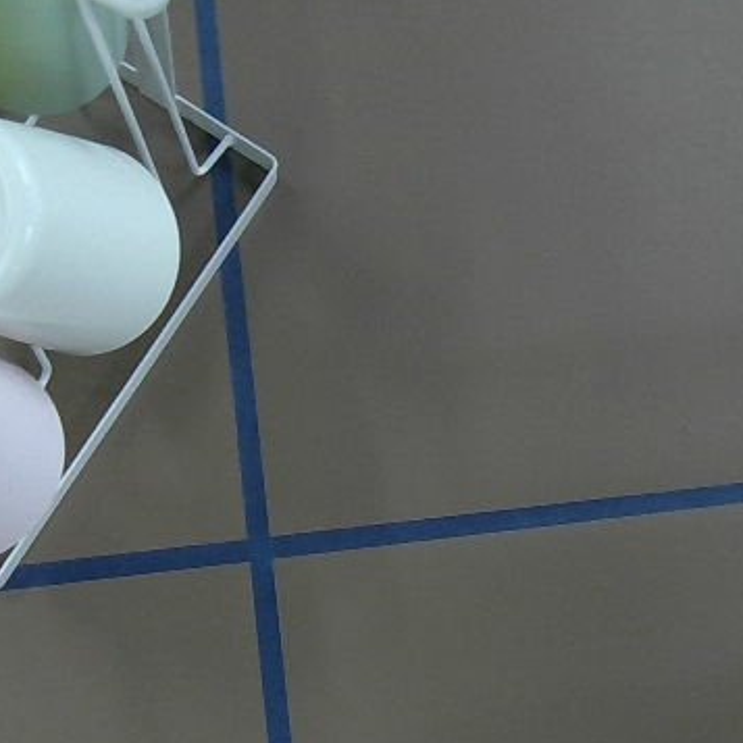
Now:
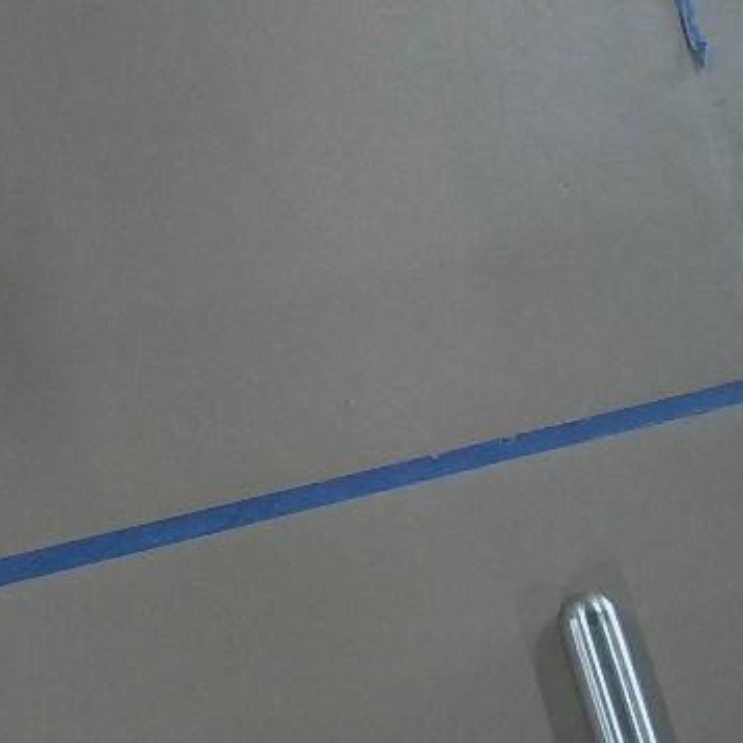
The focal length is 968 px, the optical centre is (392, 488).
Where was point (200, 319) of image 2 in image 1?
[574, 348]
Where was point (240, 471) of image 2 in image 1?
[595, 476]
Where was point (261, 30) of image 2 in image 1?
[641, 119]
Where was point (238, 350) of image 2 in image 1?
[602, 377]
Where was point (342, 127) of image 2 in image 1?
[699, 204]
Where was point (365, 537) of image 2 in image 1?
[690, 544]
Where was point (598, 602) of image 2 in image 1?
out of view
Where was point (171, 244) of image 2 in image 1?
[557, 286]
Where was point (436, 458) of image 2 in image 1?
out of view
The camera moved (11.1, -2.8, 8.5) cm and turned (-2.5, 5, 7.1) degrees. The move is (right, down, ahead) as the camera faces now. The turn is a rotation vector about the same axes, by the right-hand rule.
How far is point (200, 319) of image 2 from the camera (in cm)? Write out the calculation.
Same point in image 1: (574, 348)
Lens distortion: small
Corrected for the turn = (574, 348) rotated by (2.5, -5, -7.1) degrees = (468, 290)
Disparity in x = 468 - 200 = 268 px
Pixels from centre = 468 - 392 = 76 px
Depth = (focal length × move right - pixels from centre × move ahead) / disparity = (968 × 11.1 - 76 × 8.5) / 268 = (10744.8 - 646) / 268 = 10098.8 / 268 = 37.7 cm
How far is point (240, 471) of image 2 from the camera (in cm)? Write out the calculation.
Same point in image 1: (595, 476)
Lens distortion: small
Corrected for the turn = (595, 476) rotated by (2.5, -5, -7.1) degrees = (503, 415)
Disparity in x = 503 - 240 = 263 px
Pixels from centre = 503 - 392 = 111 px
Depth = (focal length × move right - pixels from centre × move ahead) / disparity = (968 × 11.1 - 111 × 8.5) / 263 = (10744.8 - 943.5) / 263 = 9801.3 / 263 = 37.3 cm
